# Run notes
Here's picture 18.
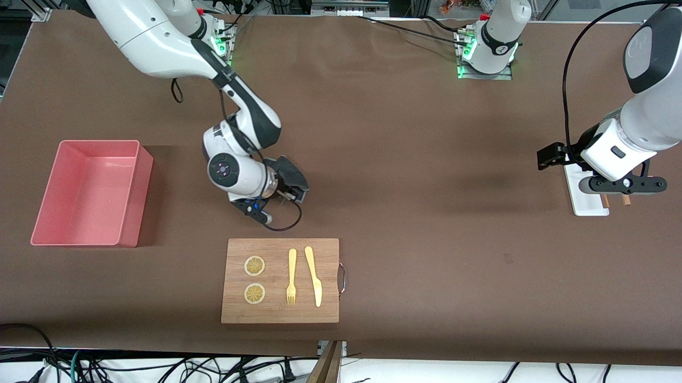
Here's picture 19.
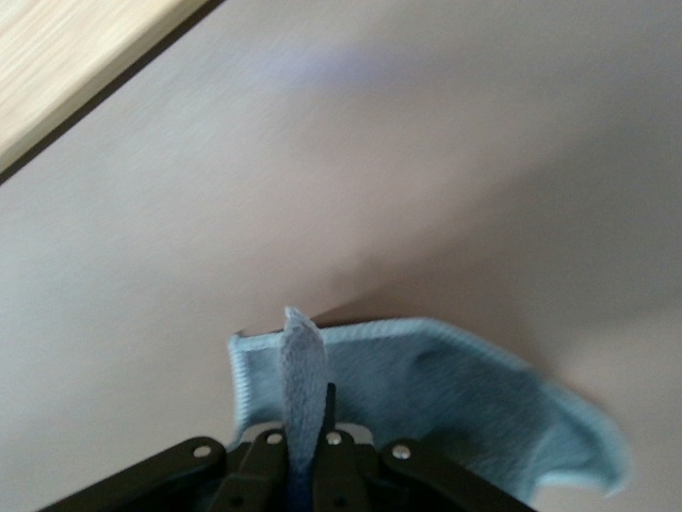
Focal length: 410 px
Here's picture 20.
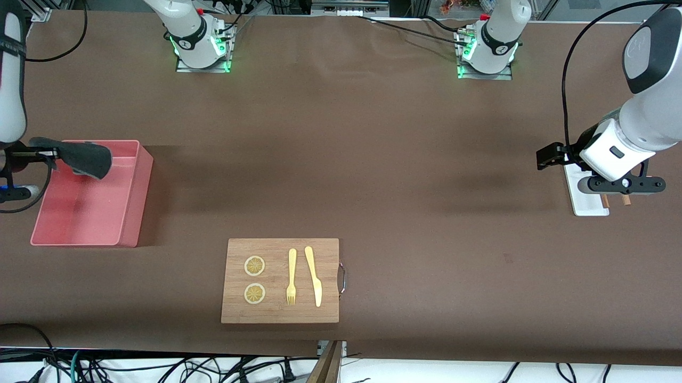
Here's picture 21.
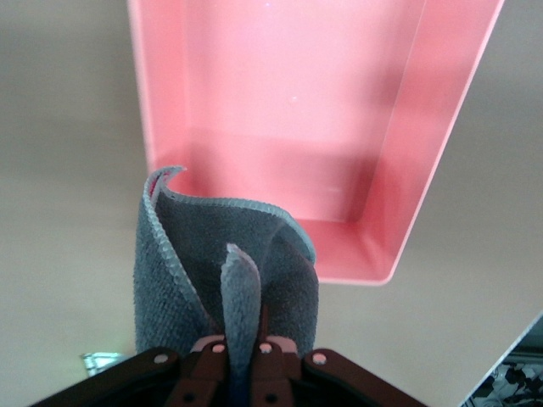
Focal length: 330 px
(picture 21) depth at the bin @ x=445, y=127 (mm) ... 274
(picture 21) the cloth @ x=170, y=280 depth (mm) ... 155
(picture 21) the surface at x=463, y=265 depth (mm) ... 488
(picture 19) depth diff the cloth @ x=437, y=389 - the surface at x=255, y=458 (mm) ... 75
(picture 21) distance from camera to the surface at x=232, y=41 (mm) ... 318
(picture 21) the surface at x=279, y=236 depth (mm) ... 245
